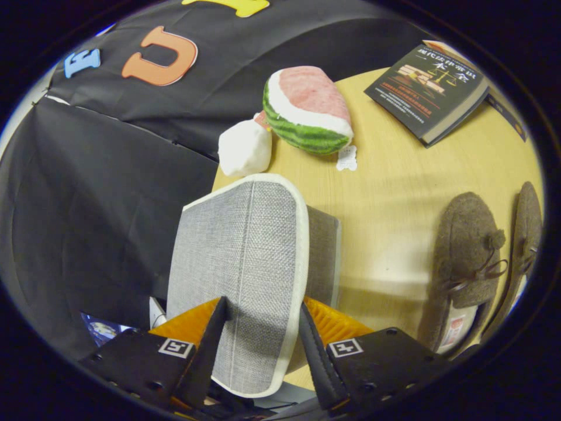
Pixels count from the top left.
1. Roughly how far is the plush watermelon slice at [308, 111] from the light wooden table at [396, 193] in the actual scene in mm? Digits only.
190
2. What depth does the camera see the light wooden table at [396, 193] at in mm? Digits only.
237
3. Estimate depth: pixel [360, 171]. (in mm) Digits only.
291
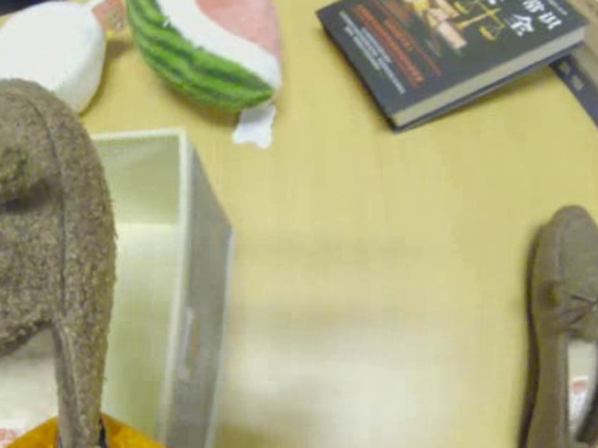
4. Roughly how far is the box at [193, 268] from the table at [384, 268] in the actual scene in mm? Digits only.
197
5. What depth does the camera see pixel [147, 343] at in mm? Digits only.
340
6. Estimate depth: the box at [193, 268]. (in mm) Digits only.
243
